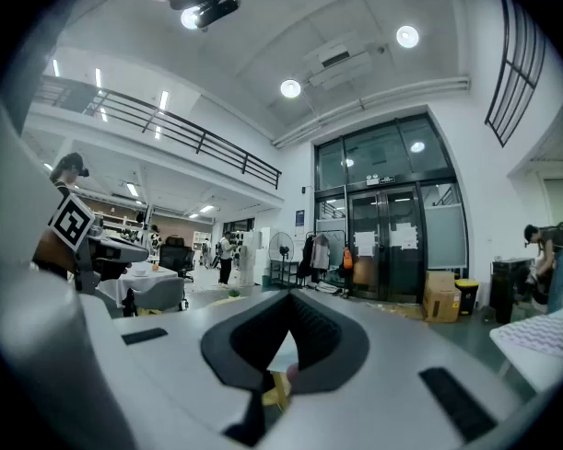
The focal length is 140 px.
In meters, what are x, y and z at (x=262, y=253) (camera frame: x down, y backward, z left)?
(0.822, -3.953, 0.559)

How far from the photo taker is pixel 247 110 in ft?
12.123

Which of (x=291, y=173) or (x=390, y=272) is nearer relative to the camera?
(x=390, y=272)

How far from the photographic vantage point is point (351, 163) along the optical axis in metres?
3.381

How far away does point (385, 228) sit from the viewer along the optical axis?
8.379 feet

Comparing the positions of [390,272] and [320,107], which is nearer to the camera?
[390,272]

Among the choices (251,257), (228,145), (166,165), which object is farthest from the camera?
(251,257)

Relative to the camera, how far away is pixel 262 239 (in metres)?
4.265

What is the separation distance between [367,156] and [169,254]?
4.886 m

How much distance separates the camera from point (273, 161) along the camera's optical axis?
15.041 ft

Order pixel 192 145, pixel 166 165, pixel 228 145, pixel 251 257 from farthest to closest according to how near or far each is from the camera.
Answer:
pixel 251 257, pixel 228 145, pixel 192 145, pixel 166 165

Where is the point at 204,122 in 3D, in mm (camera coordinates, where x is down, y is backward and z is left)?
(-2621, -2876, 2033)

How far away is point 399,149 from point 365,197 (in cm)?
156.4

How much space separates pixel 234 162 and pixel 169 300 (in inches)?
136.61

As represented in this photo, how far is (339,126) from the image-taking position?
3.361 m

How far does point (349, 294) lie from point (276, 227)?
2782mm

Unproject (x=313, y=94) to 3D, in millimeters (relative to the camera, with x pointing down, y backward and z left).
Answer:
(-3909, -3152, -905)

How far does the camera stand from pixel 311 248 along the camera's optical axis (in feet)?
10.389

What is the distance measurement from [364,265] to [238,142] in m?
4.632

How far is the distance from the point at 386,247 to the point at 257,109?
5.497 meters

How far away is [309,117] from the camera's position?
4024 mm

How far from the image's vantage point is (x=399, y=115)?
2339mm
